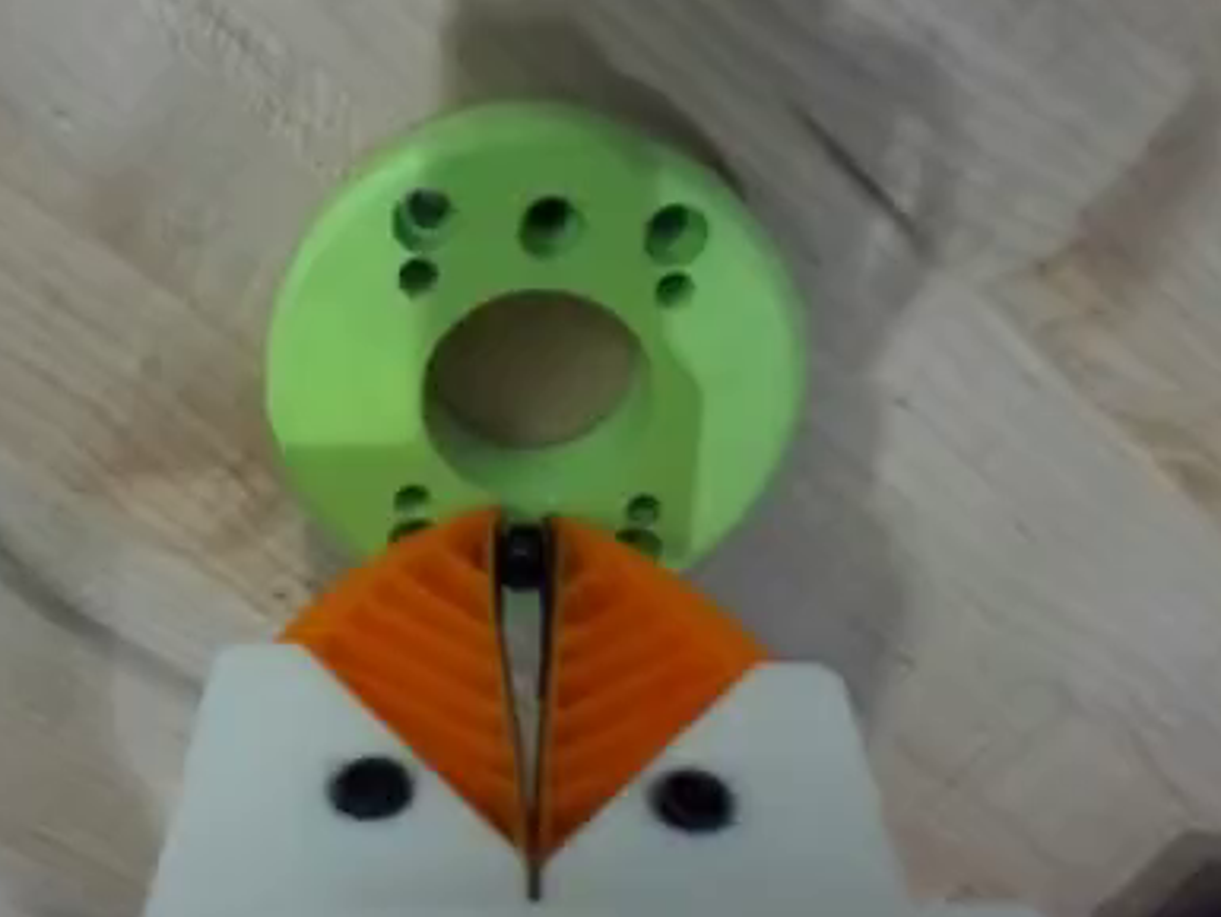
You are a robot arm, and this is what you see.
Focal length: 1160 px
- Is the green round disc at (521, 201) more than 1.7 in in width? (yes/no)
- Yes.
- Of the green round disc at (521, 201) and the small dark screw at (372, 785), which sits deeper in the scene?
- The green round disc.
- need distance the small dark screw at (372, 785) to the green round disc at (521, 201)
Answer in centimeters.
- ~8.7 cm.
